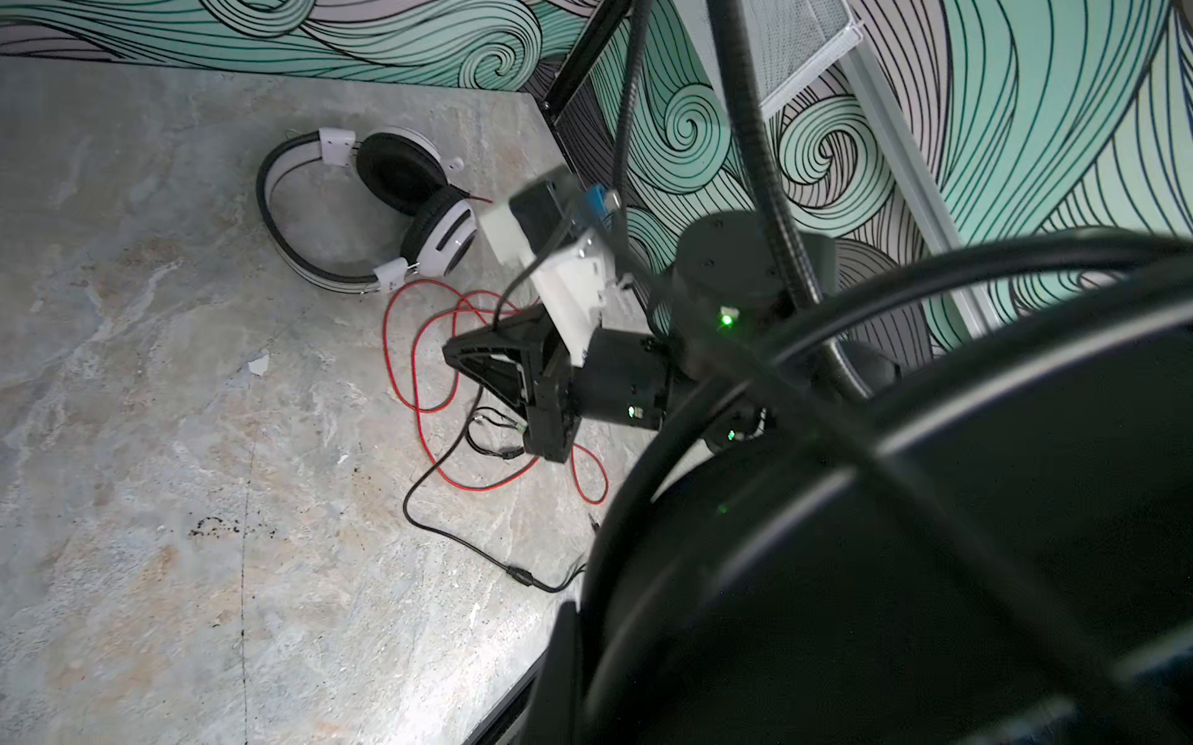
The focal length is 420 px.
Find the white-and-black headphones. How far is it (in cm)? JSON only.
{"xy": [399, 169], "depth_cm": 47.5}
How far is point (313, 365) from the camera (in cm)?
42.9
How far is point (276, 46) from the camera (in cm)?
48.7
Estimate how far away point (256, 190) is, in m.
0.414
